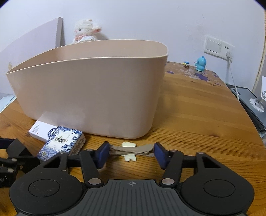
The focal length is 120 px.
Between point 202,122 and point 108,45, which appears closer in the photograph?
point 202,122

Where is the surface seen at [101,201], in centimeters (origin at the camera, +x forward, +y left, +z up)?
(4.3, 1.3, -3.6)

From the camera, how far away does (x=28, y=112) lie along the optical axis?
179mm

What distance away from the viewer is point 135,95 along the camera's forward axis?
0.393 ft

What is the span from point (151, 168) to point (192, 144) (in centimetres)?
7.7

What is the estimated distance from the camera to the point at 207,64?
1.635ft

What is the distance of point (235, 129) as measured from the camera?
0.196 m

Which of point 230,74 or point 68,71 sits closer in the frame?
point 68,71

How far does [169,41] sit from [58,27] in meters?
0.624

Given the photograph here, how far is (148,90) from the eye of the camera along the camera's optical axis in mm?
120

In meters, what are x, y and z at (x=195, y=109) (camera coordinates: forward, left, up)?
(0.243, -0.135, 0.015)

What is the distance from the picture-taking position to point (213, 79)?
0.404 metres

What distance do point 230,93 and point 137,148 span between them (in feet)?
1.302

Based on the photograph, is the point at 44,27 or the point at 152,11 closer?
the point at 152,11

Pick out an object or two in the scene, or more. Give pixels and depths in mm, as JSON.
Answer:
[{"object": "hair clip", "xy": [133, 149], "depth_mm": 155}]

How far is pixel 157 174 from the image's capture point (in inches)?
5.43

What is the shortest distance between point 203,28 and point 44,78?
633 millimetres

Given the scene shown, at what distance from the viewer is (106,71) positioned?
0.332 ft
